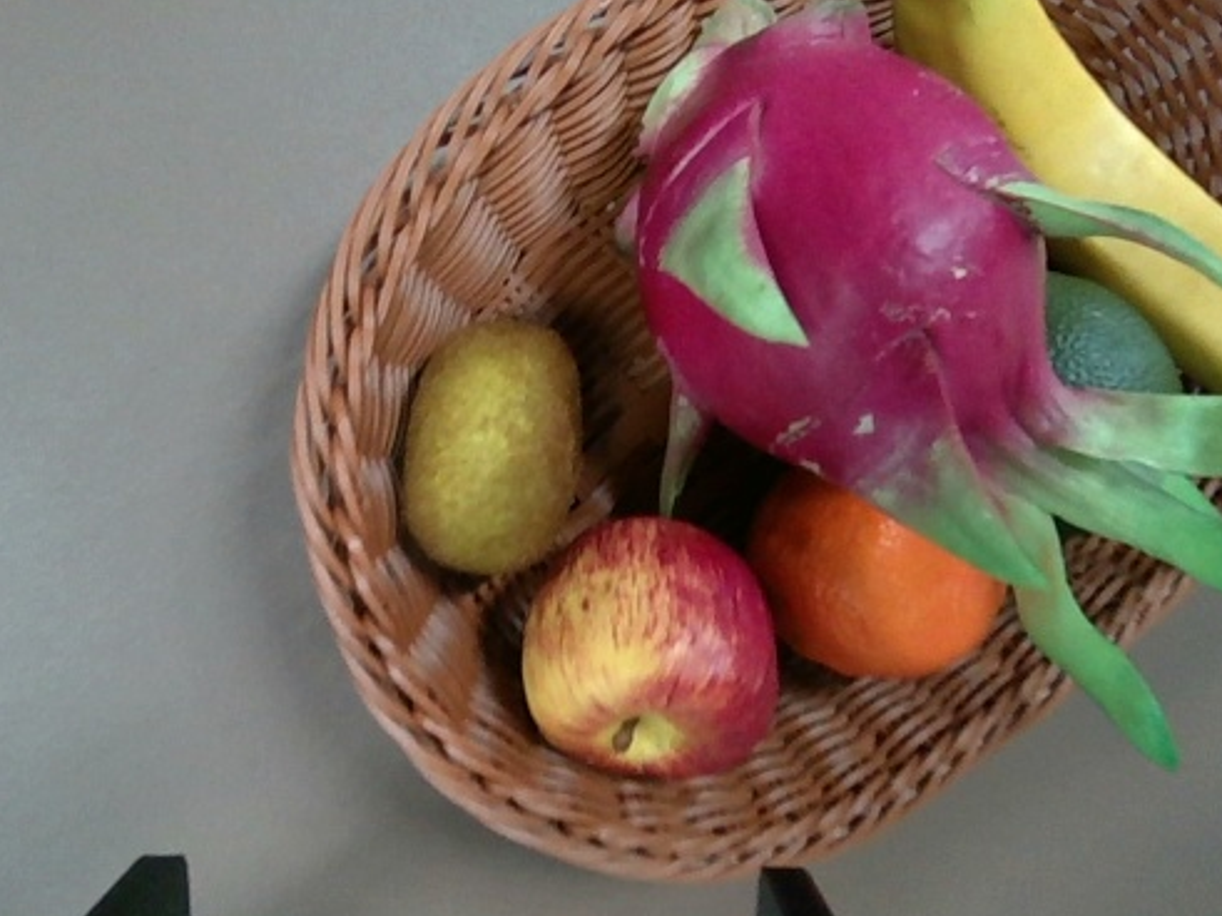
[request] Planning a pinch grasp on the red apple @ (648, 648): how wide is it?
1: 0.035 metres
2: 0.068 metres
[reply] 2: 0.068 metres
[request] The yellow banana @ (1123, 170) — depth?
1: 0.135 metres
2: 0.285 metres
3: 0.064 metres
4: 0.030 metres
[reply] 2: 0.285 metres
